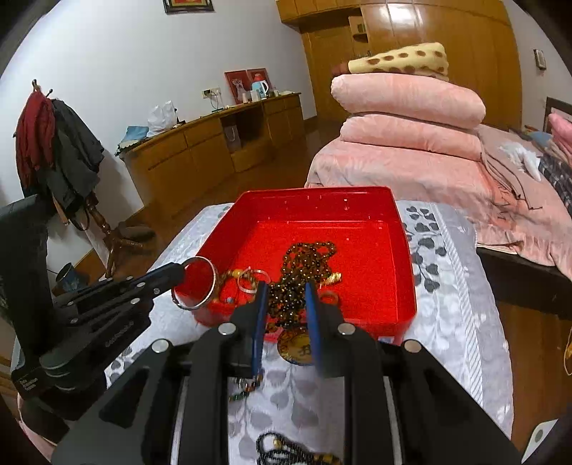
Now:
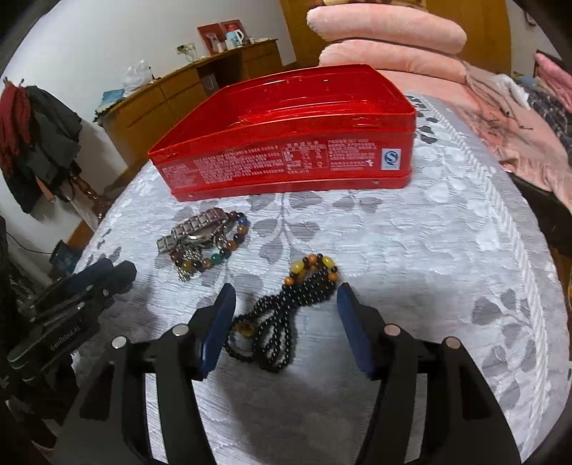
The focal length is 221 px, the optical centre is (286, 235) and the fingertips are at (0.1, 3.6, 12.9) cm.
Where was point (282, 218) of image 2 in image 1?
[290, 372]
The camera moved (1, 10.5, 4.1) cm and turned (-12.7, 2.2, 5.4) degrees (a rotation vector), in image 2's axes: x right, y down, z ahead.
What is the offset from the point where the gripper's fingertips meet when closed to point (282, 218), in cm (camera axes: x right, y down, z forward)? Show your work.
Same point in image 1: (290, 372)
Lens distortion: too large to triangulate
Depth by eye ≈ 17.3 cm
Right of the camera = (x - centre x) × depth / focal length = (282 - 286) × 17.3 / 221 = -0.3 cm
Down from the camera = (y - centre y) × depth / focal length = (218 - 235) × 17.3 / 221 = -1.3 cm
Offset = (right, down, depth) - fingertips = (-0.3, -1.3, 17.3) - (0.1, 3.6, 12.9) = (-0.4, -4.9, 4.4) cm
Would closing now pinch that exact spot? no
